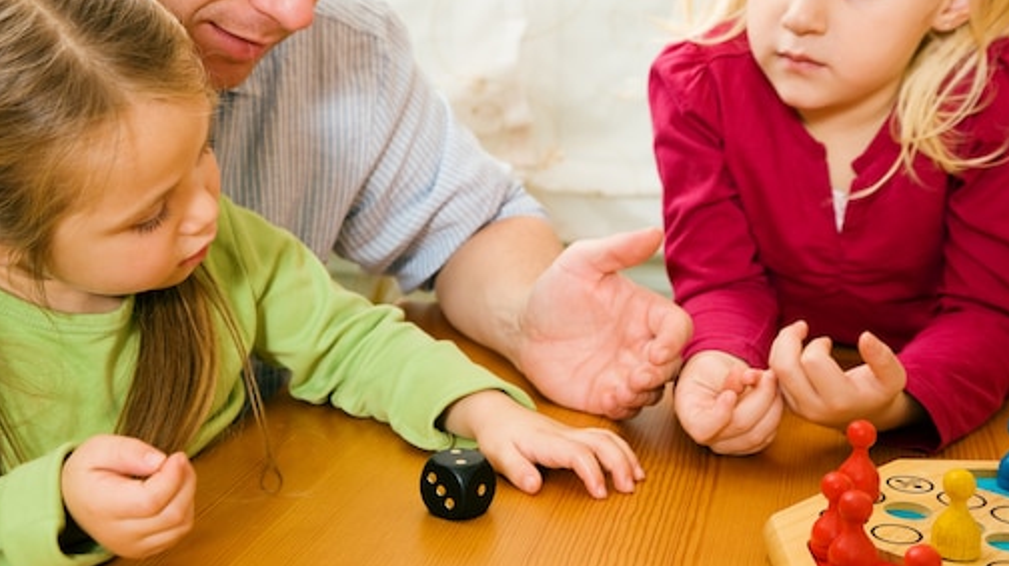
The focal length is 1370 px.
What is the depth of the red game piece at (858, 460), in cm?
96.8
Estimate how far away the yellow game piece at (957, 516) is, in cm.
88.1
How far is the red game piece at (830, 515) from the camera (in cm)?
88.1
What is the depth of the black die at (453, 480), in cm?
96.3
